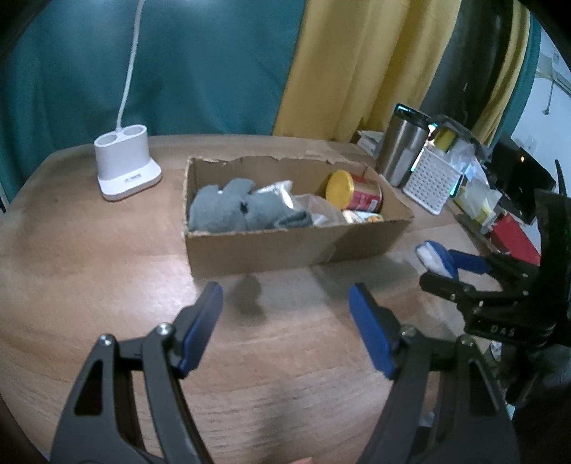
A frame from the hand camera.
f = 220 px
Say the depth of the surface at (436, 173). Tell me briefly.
From the lens, the surface at (436, 173) is about 34.7 centimeters away.
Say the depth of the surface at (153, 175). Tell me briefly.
From the lens, the surface at (153, 175) is about 27.4 centimeters away.
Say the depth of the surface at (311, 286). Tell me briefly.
From the lens, the surface at (311, 286) is about 22.0 centimeters away.
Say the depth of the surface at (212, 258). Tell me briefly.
From the lens, the surface at (212, 258) is about 17.4 centimeters away.
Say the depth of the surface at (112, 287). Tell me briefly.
From the lens, the surface at (112, 287) is about 16.0 centimeters away.
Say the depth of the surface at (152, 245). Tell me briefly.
From the lens, the surface at (152, 245) is about 20.8 centimeters away.
